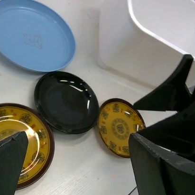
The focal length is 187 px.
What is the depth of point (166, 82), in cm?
30.9
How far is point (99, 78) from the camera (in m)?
0.49
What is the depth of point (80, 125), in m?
0.39
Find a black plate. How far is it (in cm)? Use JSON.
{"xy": [66, 101], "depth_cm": 41.1}
